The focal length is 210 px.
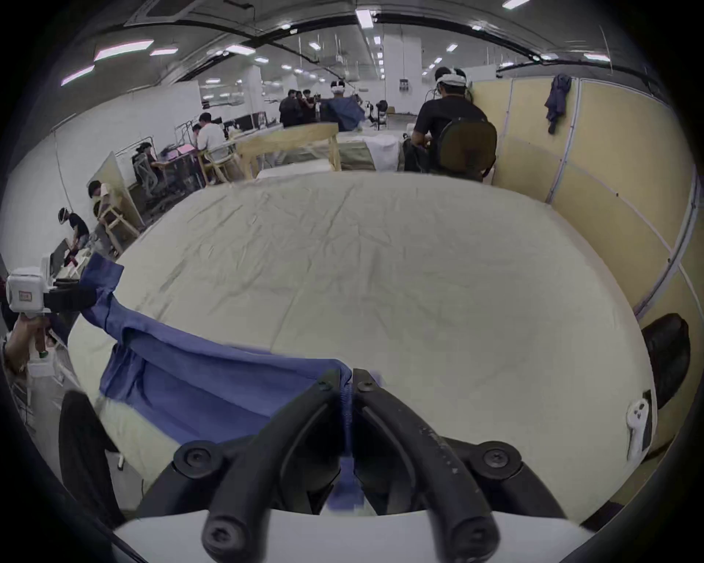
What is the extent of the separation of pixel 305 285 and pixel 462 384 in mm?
297

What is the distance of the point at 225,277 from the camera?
0.40 m

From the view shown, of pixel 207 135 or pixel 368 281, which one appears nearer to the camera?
pixel 368 281

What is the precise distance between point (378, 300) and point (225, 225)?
1.800 ft

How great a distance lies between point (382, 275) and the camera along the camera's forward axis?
1.238 feet

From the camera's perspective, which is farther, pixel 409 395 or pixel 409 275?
pixel 409 275

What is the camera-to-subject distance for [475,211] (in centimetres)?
55.6

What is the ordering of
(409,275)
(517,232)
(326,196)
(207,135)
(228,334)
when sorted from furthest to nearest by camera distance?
1. (207,135)
2. (326,196)
3. (517,232)
4. (409,275)
5. (228,334)

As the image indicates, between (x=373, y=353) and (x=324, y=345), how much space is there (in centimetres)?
7.1

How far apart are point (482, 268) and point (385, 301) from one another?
0.22 m

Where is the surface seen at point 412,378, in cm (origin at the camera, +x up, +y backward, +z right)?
(-12.4, -24.3, 7.8)

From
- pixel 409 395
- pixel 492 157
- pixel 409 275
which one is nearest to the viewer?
pixel 409 395

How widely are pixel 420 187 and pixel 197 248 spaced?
0.77 meters

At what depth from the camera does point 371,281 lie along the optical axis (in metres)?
0.37

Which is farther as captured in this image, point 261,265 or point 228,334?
point 261,265

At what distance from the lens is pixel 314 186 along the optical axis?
733 millimetres

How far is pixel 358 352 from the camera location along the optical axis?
27.5cm

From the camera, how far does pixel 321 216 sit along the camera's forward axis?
0.55m

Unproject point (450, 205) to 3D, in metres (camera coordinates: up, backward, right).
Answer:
(0.244, -0.584, 0.309)

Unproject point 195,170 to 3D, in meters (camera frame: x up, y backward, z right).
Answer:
(1.810, -2.430, -2.550)

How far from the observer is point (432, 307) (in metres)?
0.32

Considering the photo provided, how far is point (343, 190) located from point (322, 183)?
0.13 m

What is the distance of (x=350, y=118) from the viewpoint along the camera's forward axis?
2.19 m
